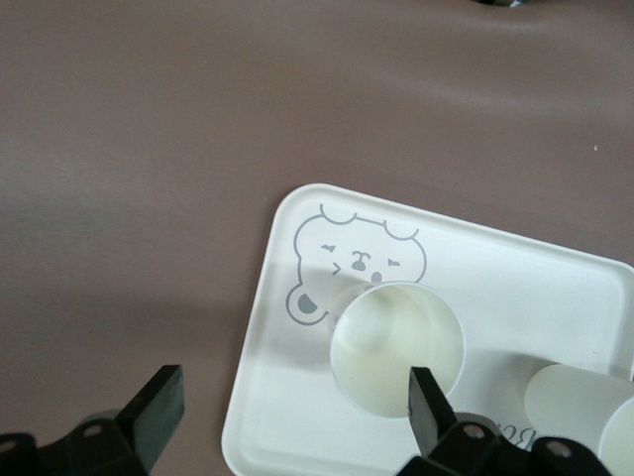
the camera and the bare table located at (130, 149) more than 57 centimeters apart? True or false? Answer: False.
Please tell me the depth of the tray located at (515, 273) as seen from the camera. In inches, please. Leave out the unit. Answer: 12
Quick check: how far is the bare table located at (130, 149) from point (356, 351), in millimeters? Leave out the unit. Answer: 221
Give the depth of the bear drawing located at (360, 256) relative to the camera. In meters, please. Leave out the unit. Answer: 0.29
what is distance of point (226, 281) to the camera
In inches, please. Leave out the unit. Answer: 11
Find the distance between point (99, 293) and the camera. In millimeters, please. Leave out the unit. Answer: 271
